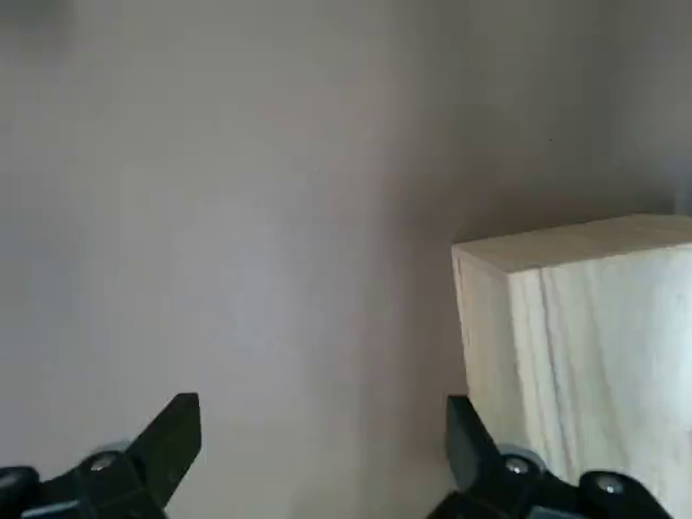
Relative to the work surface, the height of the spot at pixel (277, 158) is 0 mm.
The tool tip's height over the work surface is 418 mm.
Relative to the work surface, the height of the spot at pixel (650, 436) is 209 mm.
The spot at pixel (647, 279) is 209 mm above the work surface.
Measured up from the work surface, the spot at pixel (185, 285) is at 0 mm.
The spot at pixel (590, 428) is 210 mm above the work surface.
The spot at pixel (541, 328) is 209 mm above the work surface.
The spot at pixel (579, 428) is 210 mm above the work surface.
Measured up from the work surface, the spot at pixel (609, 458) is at 210 mm.
